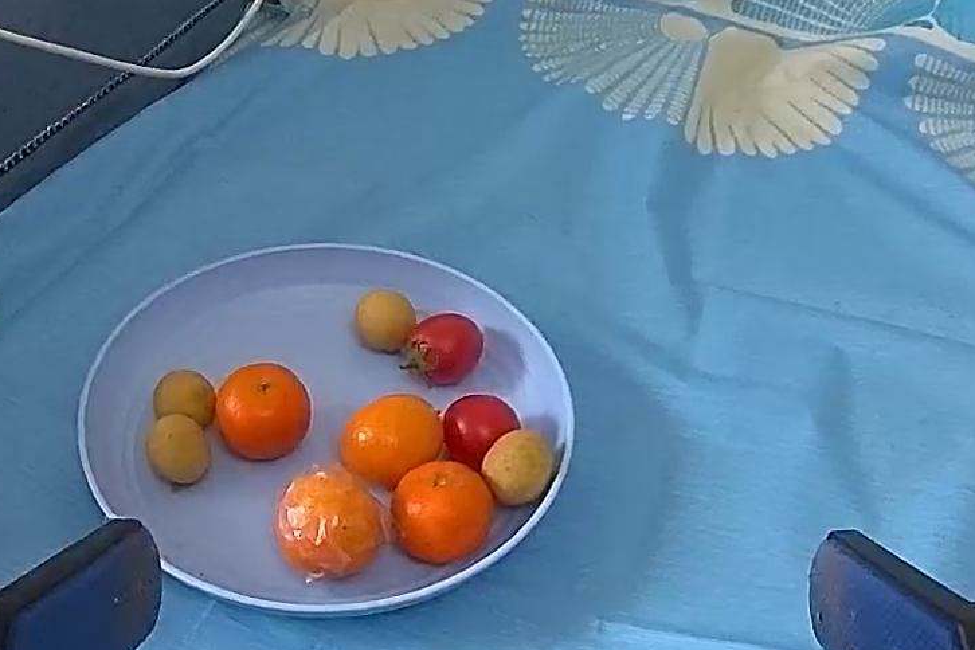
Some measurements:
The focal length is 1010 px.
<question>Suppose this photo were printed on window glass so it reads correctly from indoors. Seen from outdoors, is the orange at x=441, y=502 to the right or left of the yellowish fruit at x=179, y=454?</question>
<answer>Left</answer>
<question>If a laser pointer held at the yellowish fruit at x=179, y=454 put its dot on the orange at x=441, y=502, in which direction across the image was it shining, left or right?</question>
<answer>Right</answer>
